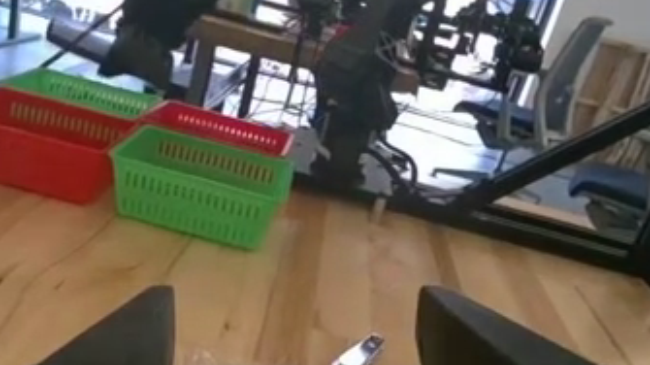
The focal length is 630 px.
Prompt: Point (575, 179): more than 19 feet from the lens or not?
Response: No

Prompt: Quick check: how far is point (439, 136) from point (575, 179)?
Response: 4.0 feet

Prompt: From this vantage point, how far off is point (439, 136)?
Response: 12.4 feet

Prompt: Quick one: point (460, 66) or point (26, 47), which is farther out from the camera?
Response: Point (26, 47)

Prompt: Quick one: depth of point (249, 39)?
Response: 6.2 feet

